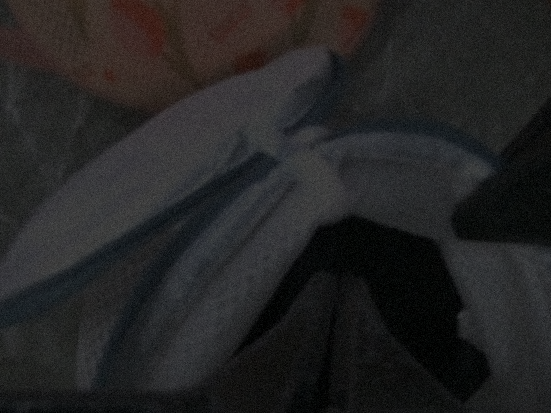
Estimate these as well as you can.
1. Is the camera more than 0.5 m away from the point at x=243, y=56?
no
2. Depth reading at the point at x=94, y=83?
0.313 m or so.
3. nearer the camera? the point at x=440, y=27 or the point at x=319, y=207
The point at x=319, y=207 is in front.
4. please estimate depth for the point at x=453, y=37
Around 0.347 m.
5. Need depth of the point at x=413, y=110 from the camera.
It's about 0.335 m away.
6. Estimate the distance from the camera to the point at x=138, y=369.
The camera is 0.185 m from the point at x=138, y=369.
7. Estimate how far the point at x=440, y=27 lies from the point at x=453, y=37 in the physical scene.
It comes to 0.009 m.
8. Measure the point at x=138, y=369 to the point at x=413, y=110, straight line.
Roughly 0.210 m.
